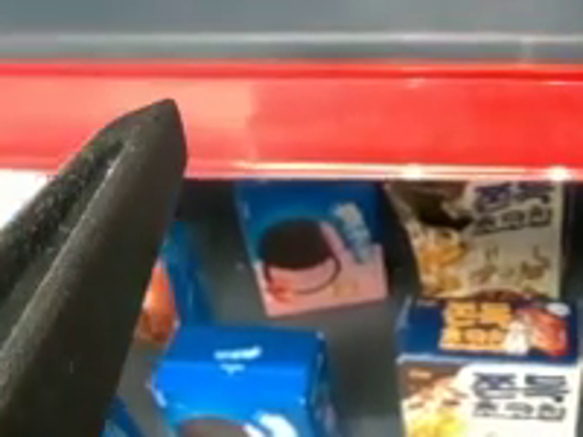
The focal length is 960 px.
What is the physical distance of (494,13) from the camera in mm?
312

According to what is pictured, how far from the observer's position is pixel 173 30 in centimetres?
33.0

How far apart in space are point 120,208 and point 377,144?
0.213m

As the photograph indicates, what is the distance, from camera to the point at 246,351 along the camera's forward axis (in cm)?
59.6

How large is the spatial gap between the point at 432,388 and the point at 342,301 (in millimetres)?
194

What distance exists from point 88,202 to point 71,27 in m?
0.246

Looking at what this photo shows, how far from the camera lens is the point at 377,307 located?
72.9 cm

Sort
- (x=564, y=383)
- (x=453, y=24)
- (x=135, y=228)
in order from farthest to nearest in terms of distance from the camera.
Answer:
(x=564, y=383) > (x=453, y=24) > (x=135, y=228)

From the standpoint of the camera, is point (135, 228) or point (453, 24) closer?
point (135, 228)

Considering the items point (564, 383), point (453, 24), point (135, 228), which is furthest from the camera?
point (564, 383)

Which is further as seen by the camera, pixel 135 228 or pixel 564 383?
pixel 564 383

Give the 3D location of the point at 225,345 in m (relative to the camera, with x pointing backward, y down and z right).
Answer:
(-0.603, 0.076, -0.037)

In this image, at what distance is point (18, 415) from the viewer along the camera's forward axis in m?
0.087

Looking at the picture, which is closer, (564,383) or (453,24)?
(453,24)

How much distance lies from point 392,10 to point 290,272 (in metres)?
0.419

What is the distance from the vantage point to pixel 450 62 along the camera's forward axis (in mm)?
304

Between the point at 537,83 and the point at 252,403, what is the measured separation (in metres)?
0.344

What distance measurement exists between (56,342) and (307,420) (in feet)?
1.651

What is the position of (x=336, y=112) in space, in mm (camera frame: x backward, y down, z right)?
(-315, -35, 15)

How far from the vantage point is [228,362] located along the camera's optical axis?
593 millimetres

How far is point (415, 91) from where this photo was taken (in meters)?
0.305

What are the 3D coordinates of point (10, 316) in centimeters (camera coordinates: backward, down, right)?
(-9.6, 0.9, -2.5)

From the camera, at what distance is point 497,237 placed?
62.9cm
